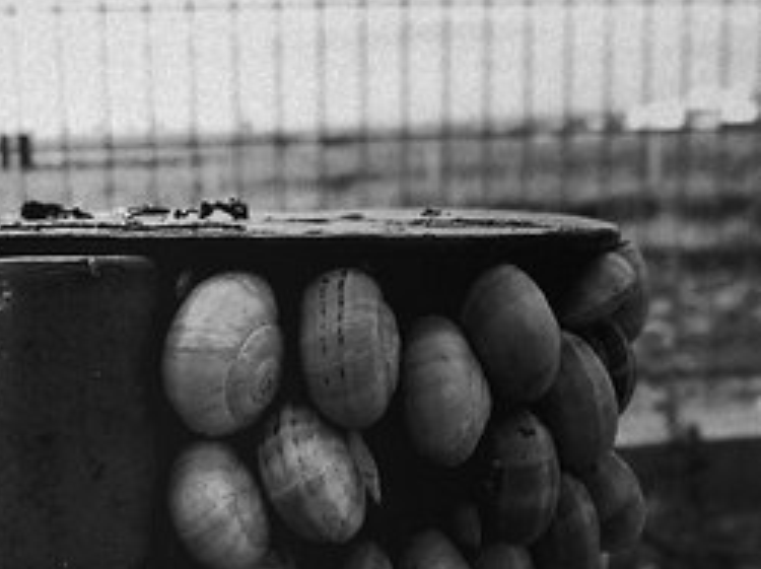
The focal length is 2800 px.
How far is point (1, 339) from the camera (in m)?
0.311
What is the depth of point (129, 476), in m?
0.317
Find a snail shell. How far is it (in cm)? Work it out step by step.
Pixel: (223, 354)
Edge pixels: (208, 433), (241, 272)
Apparent span = sqrt((241 - 208)^2 + (433 - 272)^2) = 164 px
Actual span: about 1.8 cm
Depth = focal length * actual span / apparent span = 2800 * 1.8 / 164 = 30.7 cm
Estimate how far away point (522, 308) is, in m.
0.335
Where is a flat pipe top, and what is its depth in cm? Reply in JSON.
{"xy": [202, 232], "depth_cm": 32.3}
